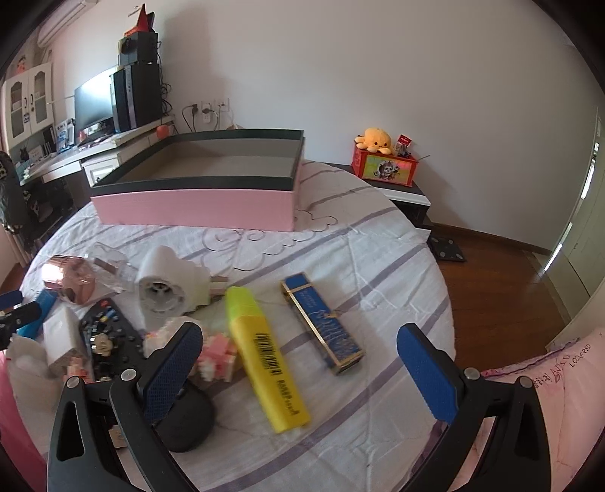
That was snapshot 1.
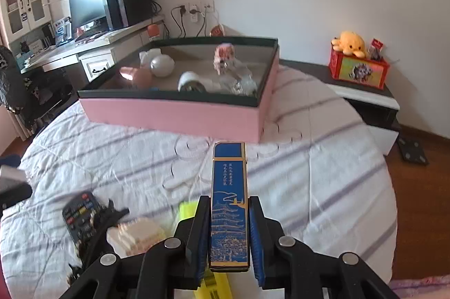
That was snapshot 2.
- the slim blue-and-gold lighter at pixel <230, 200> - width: 0.018m
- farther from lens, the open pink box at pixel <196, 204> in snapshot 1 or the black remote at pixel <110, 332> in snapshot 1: The open pink box
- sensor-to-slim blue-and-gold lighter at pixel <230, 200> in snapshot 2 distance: 0.106m
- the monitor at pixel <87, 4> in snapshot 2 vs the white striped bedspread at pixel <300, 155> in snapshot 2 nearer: The white striped bedspread
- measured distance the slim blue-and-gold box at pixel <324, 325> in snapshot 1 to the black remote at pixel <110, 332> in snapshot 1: 0.160m
